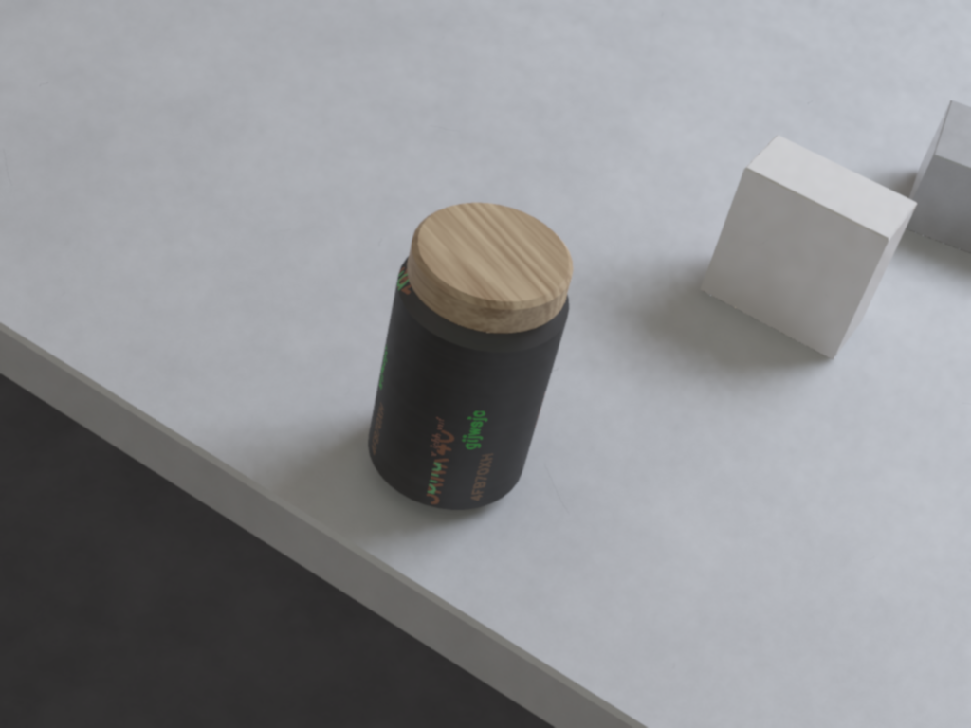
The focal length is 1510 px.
1. Which of the spot at pixel 83,347 and the jar at pixel 468,354 is the camera farther from?
The spot at pixel 83,347.
2. Which of the spot at pixel 256,659 and the spot at pixel 822,257 is the camera farther from?
The spot at pixel 256,659.
3. Which of the spot at pixel 500,318 and the spot at pixel 308,225 is the camera farther from?
The spot at pixel 308,225.
